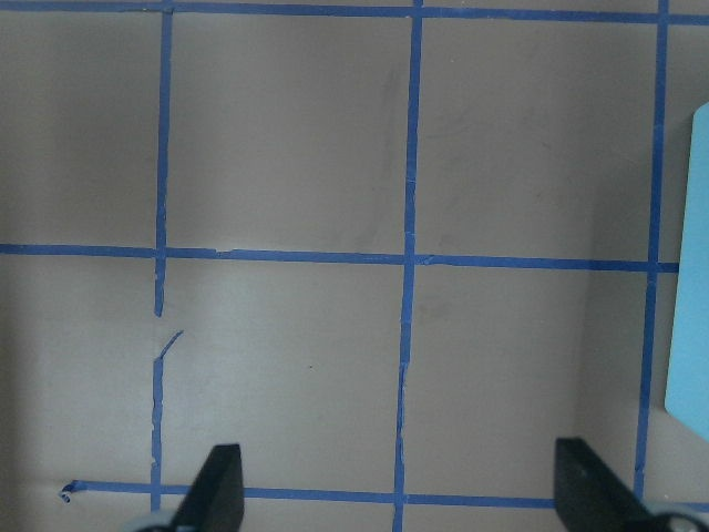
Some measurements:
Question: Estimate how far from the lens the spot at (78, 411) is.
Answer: About 0.519 m.

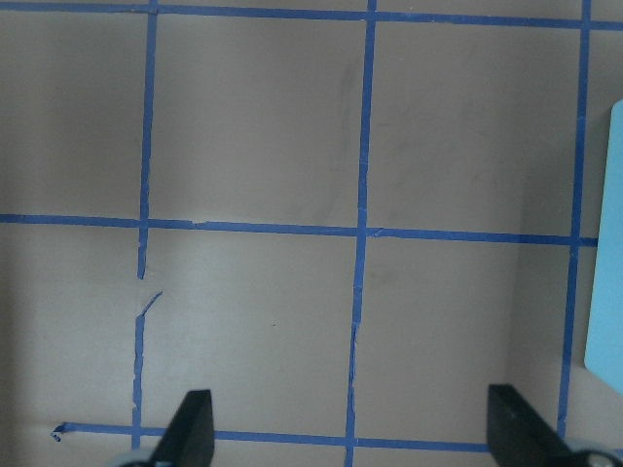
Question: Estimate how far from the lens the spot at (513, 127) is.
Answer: About 0.501 m.

